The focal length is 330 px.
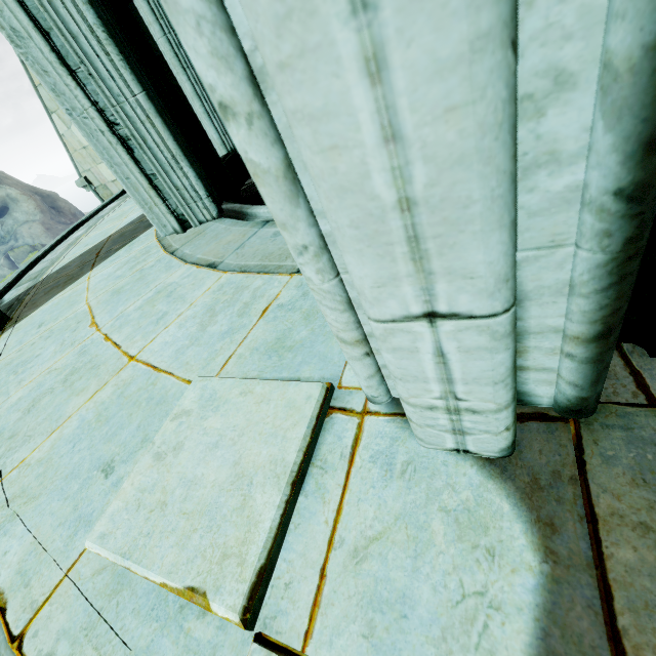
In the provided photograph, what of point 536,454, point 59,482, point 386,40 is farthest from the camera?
point 59,482

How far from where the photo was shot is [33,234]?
113 ft

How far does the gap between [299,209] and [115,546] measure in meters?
1.33

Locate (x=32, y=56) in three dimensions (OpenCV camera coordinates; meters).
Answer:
(-2.59, -2.38, 2.88)

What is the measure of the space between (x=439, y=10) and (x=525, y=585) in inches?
42.9

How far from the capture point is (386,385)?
1.21 metres

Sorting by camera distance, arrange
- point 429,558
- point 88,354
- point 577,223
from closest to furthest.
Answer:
point 577,223, point 429,558, point 88,354

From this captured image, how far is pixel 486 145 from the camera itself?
41cm

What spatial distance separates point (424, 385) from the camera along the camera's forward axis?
82cm

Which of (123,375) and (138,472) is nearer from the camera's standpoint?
(138,472)

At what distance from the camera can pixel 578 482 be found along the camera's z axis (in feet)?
2.87

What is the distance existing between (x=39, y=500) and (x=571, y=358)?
2.28 meters

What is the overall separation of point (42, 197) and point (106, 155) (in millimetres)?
48091

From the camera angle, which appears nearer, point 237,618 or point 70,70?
point 237,618

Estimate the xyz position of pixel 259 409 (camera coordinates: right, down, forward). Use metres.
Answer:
(-0.29, 0.34, 1.38)

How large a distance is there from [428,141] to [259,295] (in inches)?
73.1

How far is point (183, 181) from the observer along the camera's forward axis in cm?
354

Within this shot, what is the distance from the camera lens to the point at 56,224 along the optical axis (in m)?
36.4

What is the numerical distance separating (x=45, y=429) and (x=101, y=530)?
1.16 meters

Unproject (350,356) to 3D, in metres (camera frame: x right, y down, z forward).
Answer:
(0.07, 0.09, 1.09)

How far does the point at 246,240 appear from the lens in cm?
297

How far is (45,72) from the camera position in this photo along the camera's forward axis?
2.95 meters
